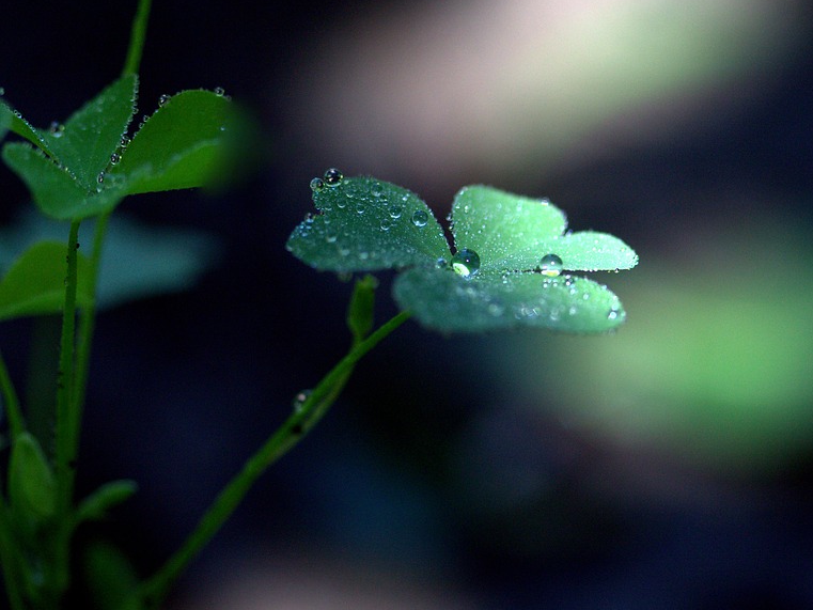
Prompt: Estimate the distance between the camera and the trifoliate leaf at 471,268. Answer in a sentence.
Response: Its depth is about 9.3 centimeters.

Prompt: So how far away from us is the spot at pixel 21,540 in this picture? Answer in a sentence.
Response: The spot at pixel 21,540 sits about 10.1 centimeters away.

Prompt: how far away is the green stem at 230,502 from the camera in this shot
Tell me briefly.
Response: 10.0 centimeters from the camera.

Prompt: How far is the trifoliate leaf at 471,268 located from the green stem at 230,502? Tell me briefly.
Response: 2.1 centimeters or so.

Prompt: Measure the spot at pixel 21,540 to the spot at pixel 530,252, straight line. Tell me briefly.
Response: Roughly 3.5 centimeters in a straight line.

Prompt: What is the true 3D distance from the spot at pixel 576,277 to the spot at pixel 372,200? Tell me briefly.
Response: Estimated: 1.2 centimeters.

